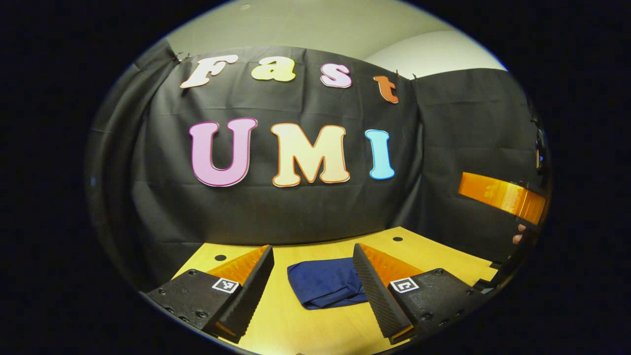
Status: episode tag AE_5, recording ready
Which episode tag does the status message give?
AE_5
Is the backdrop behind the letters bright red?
No, it's black
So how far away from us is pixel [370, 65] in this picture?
723 mm.
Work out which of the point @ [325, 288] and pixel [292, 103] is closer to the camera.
The point @ [325, 288].
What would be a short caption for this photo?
Gripper above a table facing colorful letters
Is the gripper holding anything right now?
No, its jaws are open and not gripping anything.
